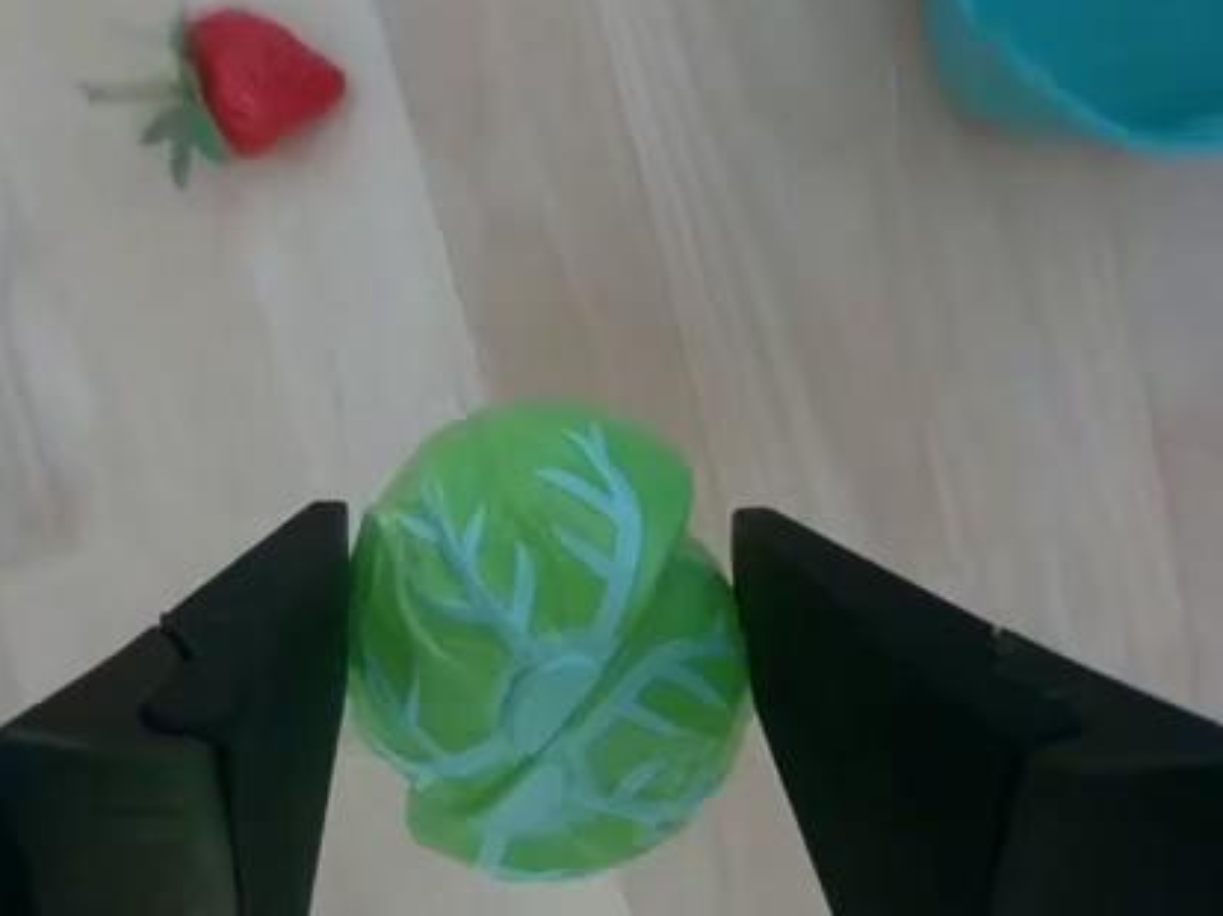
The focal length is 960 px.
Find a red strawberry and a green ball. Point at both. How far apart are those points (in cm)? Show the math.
Red strawberry: at (261, 87), depth ≈ 19.8 cm
Green ball: at (547, 675), depth ≈ 9.4 cm
Gap in the image plane ≈ 10.5 cm
Depth gap = 19.8 - 9.4 = 10.4 cm
Distance = √(gap in the image plane² + depth gap²) = √(10.5² + 10.4²) = 14.8 cm
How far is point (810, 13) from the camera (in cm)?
20.6
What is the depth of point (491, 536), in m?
0.097
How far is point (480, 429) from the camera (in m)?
0.107
